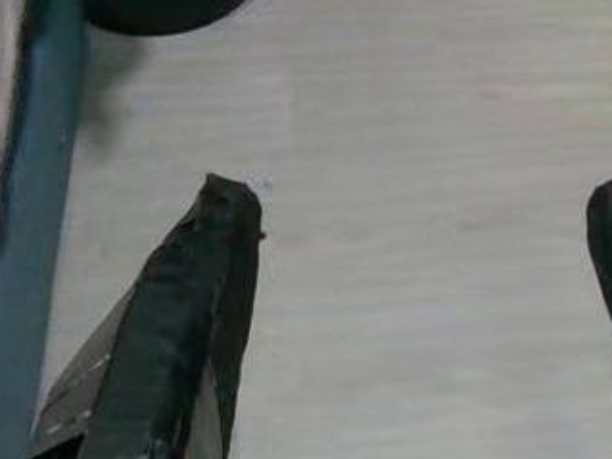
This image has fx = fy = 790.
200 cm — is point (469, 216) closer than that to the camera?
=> Yep
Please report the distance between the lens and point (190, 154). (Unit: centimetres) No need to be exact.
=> 106 cm
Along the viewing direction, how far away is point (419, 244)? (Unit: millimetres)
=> 978 mm
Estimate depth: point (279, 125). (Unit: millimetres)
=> 1093 mm
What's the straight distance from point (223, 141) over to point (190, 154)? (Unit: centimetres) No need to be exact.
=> 5 cm
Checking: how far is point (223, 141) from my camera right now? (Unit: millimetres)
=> 1078 mm
